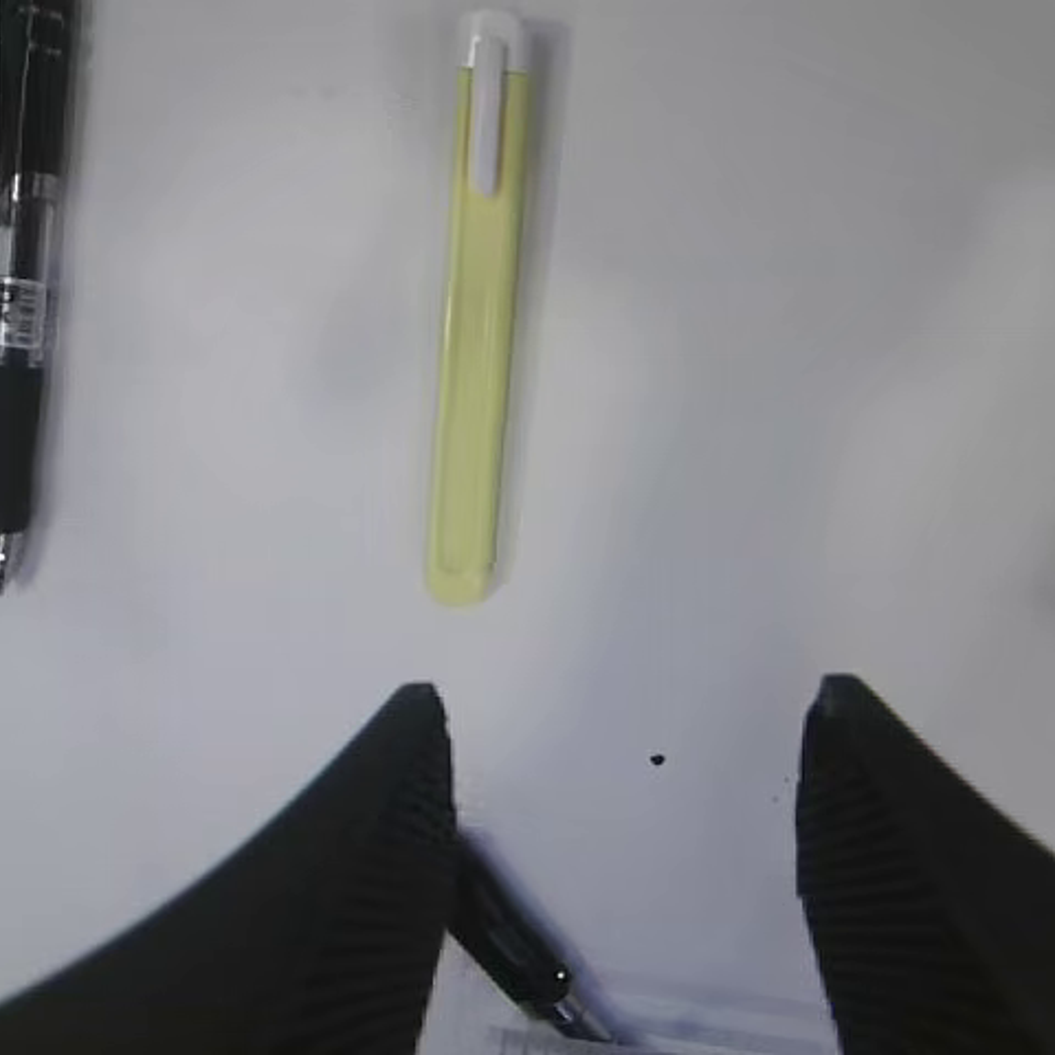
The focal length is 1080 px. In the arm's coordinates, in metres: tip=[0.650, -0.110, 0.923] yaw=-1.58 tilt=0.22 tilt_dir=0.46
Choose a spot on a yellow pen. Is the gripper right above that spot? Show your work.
Yellow pen: at (489, 132)
Spot straight below the gripper: (663, 470)
Offset right in the image ~ -0.039 m
Offset up in the image ~ 0.074 m
Image right, in the arm's axes = (cos(yaw), sin(yaw)) = (cos(-1.58), sin(-1.58)) = (-0.009, -1.000)
Image up, in the arm's axes = (-sin(yaw), cos(yaw)) = (1.000, -0.009)
Move = offset right * image right + offset up * image up = -0.039 * (-0.009, -1.000) + 0.074 * (1.000, -0.009) = (0.074, 0.038) m
New position = tip + move = (0.650, -0.110) + (0.074, 0.038) = (0.724, -0.072) m
Length of the move = sqrt(0.074**2 + 0.038**2) = 0.083 m
Lined up (within 0.02 m)? 0.083 >= 0.02, so no
